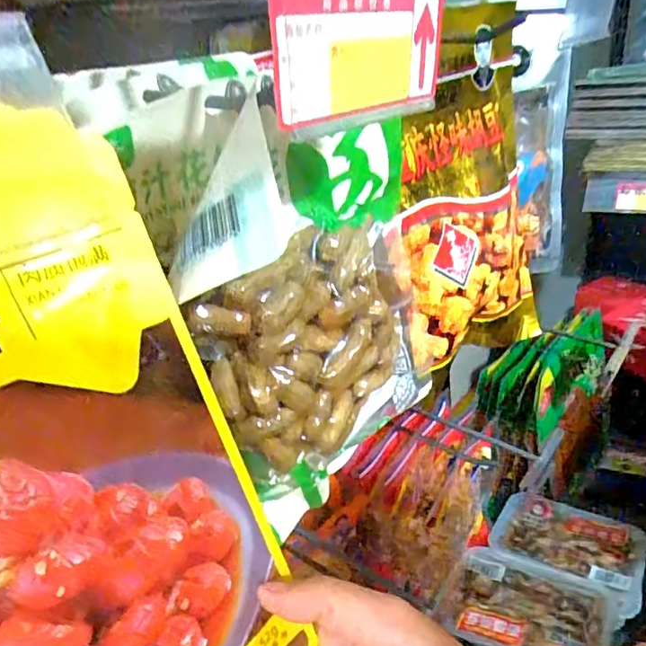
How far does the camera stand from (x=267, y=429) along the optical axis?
27.1cm

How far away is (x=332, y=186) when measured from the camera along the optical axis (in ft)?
0.931

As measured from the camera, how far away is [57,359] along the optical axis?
0.191 m

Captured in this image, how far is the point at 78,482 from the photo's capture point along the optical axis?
0.187 meters

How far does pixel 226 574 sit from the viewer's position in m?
0.220

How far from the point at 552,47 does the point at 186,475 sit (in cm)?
52.3

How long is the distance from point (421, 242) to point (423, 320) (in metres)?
0.057

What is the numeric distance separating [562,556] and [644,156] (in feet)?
1.768

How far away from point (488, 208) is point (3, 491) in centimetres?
36.2

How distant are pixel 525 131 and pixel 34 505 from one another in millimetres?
542

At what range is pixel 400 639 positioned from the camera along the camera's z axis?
21.0 cm

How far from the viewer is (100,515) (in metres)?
0.189

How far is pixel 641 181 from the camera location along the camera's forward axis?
2.396ft

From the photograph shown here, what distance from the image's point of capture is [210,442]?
0.224 m

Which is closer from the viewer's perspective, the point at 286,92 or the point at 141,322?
the point at 286,92

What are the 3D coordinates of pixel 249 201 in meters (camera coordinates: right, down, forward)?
(-0.028, -0.046, 0.216)

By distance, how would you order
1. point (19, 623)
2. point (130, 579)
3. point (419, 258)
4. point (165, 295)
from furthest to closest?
point (419, 258)
point (165, 295)
point (130, 579)
point (19, 623)

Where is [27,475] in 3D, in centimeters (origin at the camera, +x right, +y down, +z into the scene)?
(-9.4, 4.9, 17.9)

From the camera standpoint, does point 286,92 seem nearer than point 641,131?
Yes

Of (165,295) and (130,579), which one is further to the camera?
(165,295)

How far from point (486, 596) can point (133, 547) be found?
0.484 m

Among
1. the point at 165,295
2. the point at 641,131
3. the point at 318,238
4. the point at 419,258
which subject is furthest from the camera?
the point at 641,131

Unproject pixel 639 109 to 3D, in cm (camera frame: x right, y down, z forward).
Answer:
(43.0, -29.0, 72.7)
